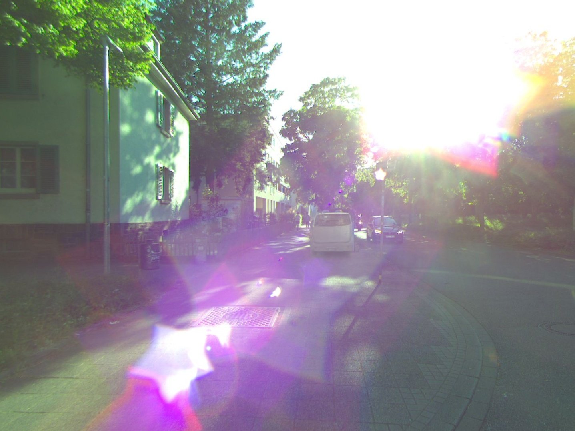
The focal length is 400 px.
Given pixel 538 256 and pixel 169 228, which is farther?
pixel 169 228

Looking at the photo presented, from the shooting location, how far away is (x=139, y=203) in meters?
13.9

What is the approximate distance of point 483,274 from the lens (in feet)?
32.0

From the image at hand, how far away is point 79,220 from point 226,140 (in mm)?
21758

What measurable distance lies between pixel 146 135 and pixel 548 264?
14.0 metres

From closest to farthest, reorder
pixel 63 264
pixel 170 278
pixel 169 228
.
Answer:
pixel 170 278 < pixel 63 264 < pixel 169 228

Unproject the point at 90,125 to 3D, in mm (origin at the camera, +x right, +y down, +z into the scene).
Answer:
(-5760, -2548, 12101)

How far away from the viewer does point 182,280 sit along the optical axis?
8.71 m

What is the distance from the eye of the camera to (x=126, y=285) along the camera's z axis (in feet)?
24.6

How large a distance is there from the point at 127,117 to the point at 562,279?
1277 cm

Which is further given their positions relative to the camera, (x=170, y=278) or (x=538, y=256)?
(x=538, y=256)

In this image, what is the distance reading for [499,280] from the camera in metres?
8.83

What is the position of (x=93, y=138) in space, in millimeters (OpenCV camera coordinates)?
(-5673, -2174, 12115)

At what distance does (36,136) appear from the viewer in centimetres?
1203

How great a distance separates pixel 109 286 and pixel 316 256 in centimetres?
766

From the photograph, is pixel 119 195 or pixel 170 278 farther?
pixel 119 195

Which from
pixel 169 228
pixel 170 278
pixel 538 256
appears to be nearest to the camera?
pixel 170 278

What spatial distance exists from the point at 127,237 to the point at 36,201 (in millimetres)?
2671

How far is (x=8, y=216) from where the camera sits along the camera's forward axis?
473 inches

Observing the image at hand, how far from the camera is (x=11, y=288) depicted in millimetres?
7817

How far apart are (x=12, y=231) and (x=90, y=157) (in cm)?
297

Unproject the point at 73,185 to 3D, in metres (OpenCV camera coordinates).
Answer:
(-6.25, -0.84, 12.11)

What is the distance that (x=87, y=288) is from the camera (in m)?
7.03
